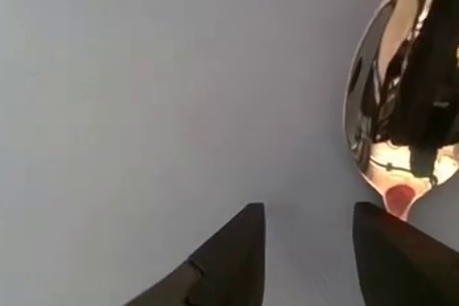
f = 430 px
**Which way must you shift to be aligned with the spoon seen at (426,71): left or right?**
right

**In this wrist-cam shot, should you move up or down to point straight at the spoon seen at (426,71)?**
up

